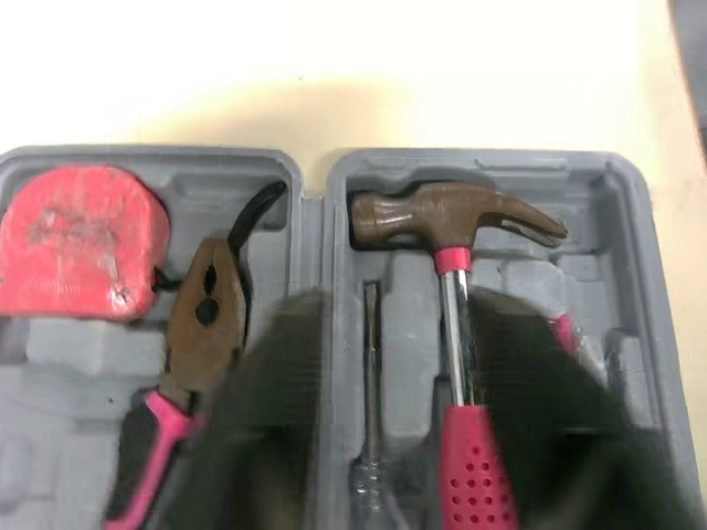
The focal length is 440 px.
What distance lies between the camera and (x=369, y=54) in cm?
19.9

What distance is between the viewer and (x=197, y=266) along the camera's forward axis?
154 mm

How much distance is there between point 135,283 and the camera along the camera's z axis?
0.151 m

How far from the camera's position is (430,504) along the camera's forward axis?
141 millimetres

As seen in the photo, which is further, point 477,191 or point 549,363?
point 477,191

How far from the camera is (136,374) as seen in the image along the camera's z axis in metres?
0.148

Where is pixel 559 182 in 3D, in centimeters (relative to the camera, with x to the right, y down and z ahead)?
(8.0, -3.1, 16.9)

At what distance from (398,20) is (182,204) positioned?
5.22 inches

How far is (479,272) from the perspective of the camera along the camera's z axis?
155mm

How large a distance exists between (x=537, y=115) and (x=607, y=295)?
8.5 centimetres

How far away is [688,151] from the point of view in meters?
0.191

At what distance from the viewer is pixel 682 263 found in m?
0.176

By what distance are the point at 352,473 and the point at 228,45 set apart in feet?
0.614

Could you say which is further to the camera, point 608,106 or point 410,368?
point 608,106

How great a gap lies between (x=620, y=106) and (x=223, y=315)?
195mm

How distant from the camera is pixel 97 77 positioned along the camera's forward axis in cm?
19.2

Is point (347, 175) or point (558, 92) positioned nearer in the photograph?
point (347, 175)

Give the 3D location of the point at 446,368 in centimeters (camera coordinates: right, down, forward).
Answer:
(3.2, 3.6, 14.9)

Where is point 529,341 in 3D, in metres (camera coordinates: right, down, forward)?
(0.030, 0.014, 0.074)

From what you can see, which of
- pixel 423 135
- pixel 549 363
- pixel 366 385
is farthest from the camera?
pixel 423 135

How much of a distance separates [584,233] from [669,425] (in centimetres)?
7.2

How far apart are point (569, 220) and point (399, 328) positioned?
82 mm

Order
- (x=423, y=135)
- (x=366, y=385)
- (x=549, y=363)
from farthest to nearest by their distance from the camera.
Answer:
(x=423, y=135) → (x=366, y=385) → (x=549, y=363)
